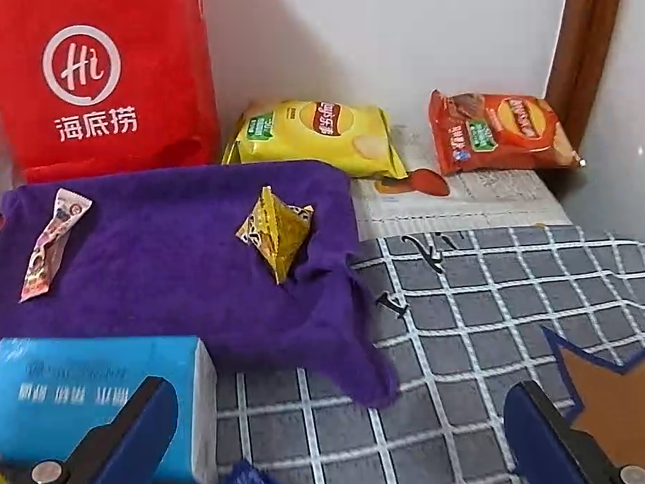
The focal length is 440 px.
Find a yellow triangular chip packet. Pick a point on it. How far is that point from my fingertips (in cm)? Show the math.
Where the fingertips would meet: at (345, 384), depth ≈ 12.9 cm
Yellow triangular chip packet: at (280, 228), depth ≈ 32.5 cm
Forward = object depth - fingertip depth = 32.5 - 12.9 = 19.6 cm
Right of the fingertips ≈ -4.7 cm
Down from the fingertips ≈ -6.4 cm
Straight-line distance = √(forward² + right² + down²) = √(19.6² + (-4.7)² + (-6.4)²) = 21.1 cm
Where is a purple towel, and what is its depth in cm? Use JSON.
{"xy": [170, 263], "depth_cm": 35.9}
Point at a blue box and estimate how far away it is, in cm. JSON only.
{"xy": [93, 406], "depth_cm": 20.5}
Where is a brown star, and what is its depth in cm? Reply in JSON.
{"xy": [623, 406], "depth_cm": 27.1}
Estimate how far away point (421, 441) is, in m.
0.258
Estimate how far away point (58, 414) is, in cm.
19.9
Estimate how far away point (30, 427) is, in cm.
19.1
